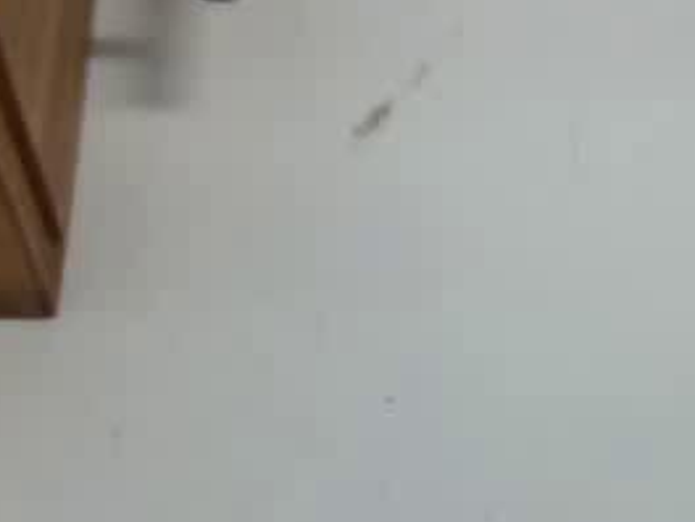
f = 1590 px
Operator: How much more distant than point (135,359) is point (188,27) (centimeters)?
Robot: 8.0
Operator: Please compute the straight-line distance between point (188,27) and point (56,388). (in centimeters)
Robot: 15.2
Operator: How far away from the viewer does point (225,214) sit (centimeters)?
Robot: 53.5
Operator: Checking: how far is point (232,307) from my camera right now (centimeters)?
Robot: 51.4
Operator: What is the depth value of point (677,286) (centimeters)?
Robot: 51.9
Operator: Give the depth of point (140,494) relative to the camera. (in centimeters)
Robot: 47.6
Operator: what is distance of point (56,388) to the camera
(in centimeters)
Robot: 49.7
